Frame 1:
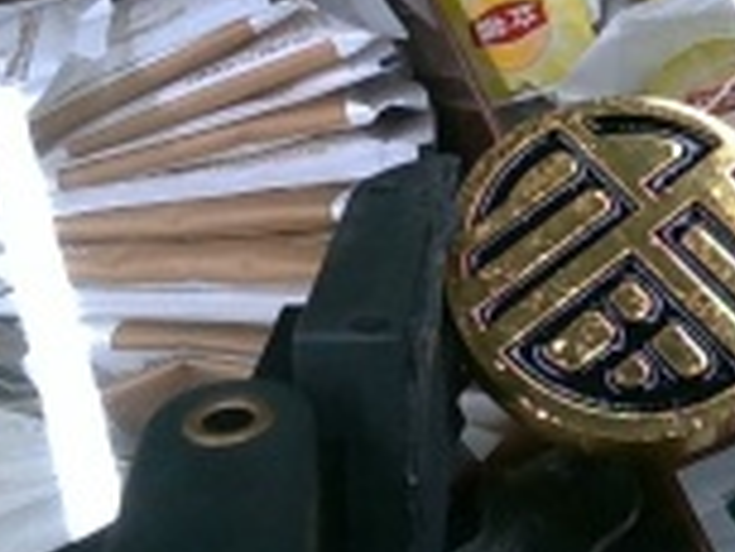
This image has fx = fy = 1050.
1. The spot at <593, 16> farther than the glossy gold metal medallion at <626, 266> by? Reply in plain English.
Behind the glossy gold metal medallion at <626, 266>, at a greater camera distance, sits the spot at <593, 16>, by 75 mm.
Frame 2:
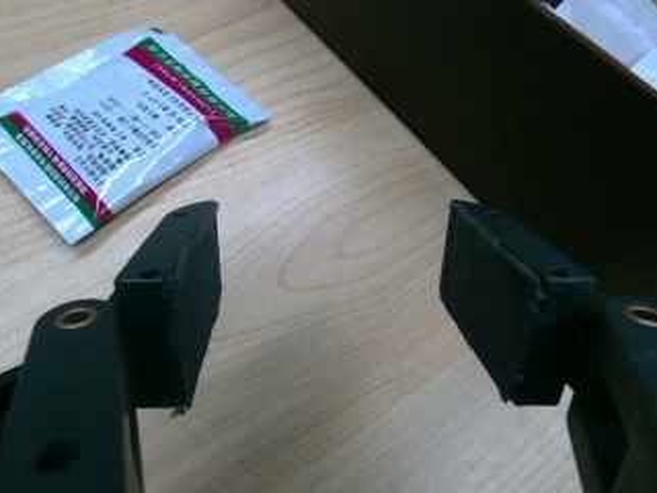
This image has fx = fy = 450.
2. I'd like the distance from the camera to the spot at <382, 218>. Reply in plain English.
The z-distance from the camera to the spot at <382, 218> is 153 mm.
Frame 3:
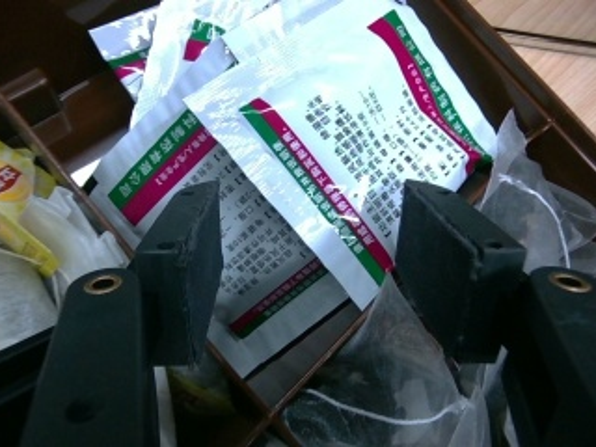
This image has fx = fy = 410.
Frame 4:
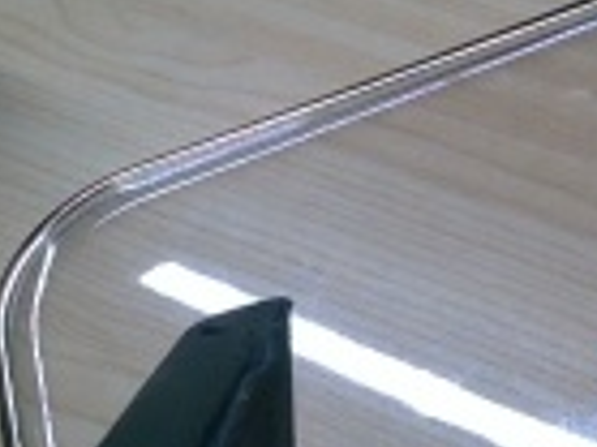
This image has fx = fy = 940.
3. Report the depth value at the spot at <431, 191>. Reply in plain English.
In camera coordinates, the spot at <431, 191> has a depth of 222 mm.
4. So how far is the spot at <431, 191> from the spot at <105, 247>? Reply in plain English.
Taking depth into account, the spot at <431, 191> and the spot at <105, 247> are 79 mm apart.
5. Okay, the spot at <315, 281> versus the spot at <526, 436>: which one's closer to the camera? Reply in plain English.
Of the spot at <315, 281> and the spot at <526, 436>, the camera is closer to the spot at <526, 436>.
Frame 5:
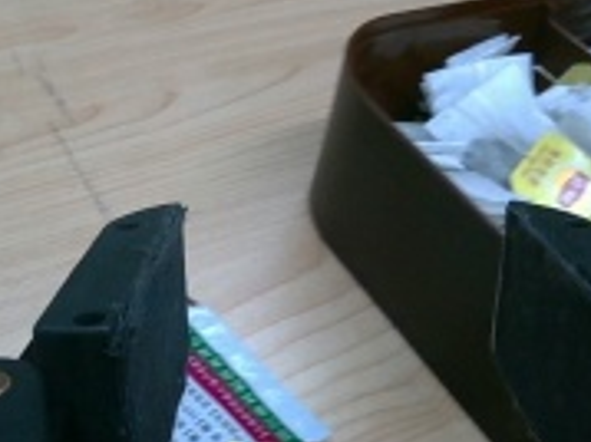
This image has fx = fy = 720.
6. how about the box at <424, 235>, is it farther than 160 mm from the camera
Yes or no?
Yes.
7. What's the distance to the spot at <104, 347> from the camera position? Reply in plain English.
In camera coordinates, the spot at <104, 347> has a depth of 74 mm.
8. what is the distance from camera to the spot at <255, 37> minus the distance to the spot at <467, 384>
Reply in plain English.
The distance from the camera to the spot at <255, 37> minus the distance to the spot at <467, 384> comes out to 139 mm.
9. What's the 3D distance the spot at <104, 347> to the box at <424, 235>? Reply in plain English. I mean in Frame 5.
The distance of the spot at <104, 347> from the box at <424, 235> is about 151 mm.
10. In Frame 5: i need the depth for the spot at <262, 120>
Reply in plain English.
The spot at <262, 120> lies at roughly 310 mm from the camera.
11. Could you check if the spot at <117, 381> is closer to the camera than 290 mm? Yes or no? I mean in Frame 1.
Yes.
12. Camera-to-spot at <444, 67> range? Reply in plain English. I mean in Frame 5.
The distance between the camera and the spot at <444, 67> comes out to 283 mm.
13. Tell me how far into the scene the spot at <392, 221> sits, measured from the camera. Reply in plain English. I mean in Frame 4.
The spot at <392, 221> is at a depth of 218 mm.
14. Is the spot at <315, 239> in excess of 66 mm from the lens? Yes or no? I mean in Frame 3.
Yes.
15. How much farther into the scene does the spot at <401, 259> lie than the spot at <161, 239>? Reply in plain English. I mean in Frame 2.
The depth offset of the spot at <401, 259> relative to the spot at <161, 239> is 63 mm.
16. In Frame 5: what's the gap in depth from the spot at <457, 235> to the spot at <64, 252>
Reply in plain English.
Along the optical axis, the spot at <64, 252> is offset behind the spot at <457, 235> by 38 mm.
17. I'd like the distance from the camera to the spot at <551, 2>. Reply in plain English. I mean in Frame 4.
The distance between the camera and the spot at <551, 2> comes out to 257 mm.
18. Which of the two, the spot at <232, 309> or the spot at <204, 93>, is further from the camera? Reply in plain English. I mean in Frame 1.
Ranking the spot at <232, 309> and the spot at <204, 93> by depth, the farther comes out as the spot at <204, 93>.
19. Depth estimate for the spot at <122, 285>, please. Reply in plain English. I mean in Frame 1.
The estimated depth of the spot at <122, 285> from the camera is 141 mm.
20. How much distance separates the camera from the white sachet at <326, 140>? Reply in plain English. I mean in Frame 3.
The white sachet at <326, 140> sits 108 mm from the camera.
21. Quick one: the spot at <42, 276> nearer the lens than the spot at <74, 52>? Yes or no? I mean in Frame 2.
Yes.
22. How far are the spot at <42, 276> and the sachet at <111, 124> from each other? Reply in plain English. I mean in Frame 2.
The distance of the spot at <42, 276> from the sachet at <111, 124> is about 55 mm.
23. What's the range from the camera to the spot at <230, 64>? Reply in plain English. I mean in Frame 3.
The depth of the spot at <230, 64> is 112 mm.
